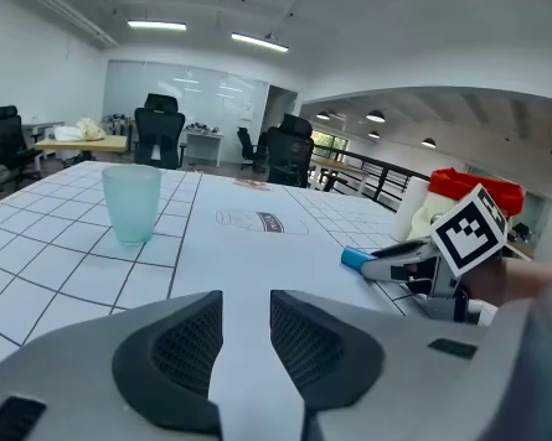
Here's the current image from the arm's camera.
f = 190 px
### What's the camera's distance to the spot at pixel 392,65?
2.19 m

### How much is the distance from the spot at pixel 263,99 to the spot at pixel 163,124?
3.80 m

### From the camera, how far is the spot at pixel 127,108?
3.31 m

### Which one is deeper in the image, the spot at pixel 263,99 or the spot at pixel 304,151?
the spot at pixel 263,99

### Estimate how far from the lens the spot at pixel 241,252 is.
0.28 m

